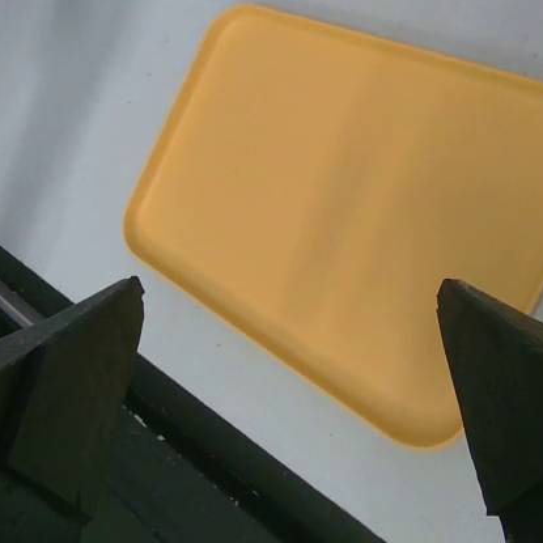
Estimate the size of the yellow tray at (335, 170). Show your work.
True size ≈ 22.5 cm
Edge pixels: (274, 353), (431, 53)
Size in pixels = sqrt((431 - 274)^2 + (353 - 53)^2) = 339 px
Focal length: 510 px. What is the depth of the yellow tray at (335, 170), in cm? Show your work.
Depth = focal length * true size / size in pixels = 510 * 22.5 / 339 = 33.8 cm
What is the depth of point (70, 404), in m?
0.101
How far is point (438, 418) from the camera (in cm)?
29.4
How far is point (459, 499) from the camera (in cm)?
28.4
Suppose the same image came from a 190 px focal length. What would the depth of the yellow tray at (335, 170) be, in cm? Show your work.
Depth = focal length * true size / size in pixels = 190 * 22.5 / 339 = 12.6 cm
